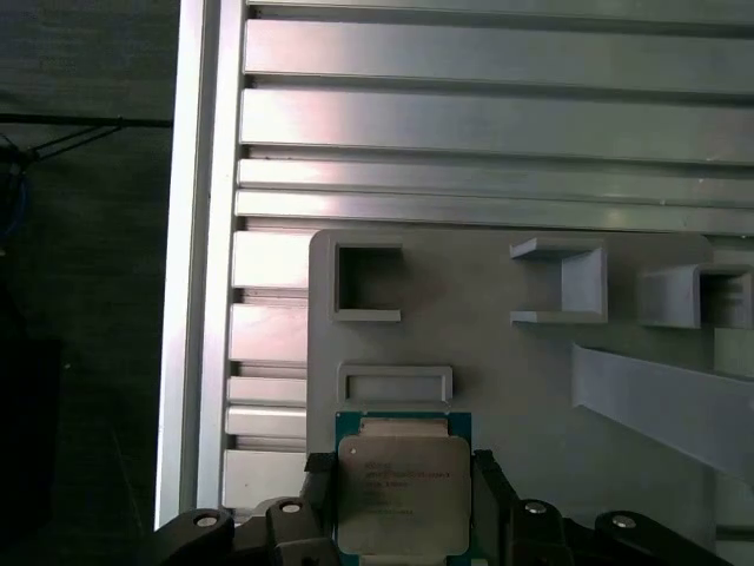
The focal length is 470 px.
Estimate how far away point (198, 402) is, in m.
0.26
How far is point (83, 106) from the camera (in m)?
1.15
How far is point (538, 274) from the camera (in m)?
0.25
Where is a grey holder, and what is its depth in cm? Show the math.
Pixel: (695, 295)
Opposite edges: (695, 264), (695, 328)
Span in pixels = 328 − 264 = 64 px
True span ≈ 2.9 cm
Depth = focal length × true span / span in pixels = 470 × 2.9 / 64 = 21.3 cm
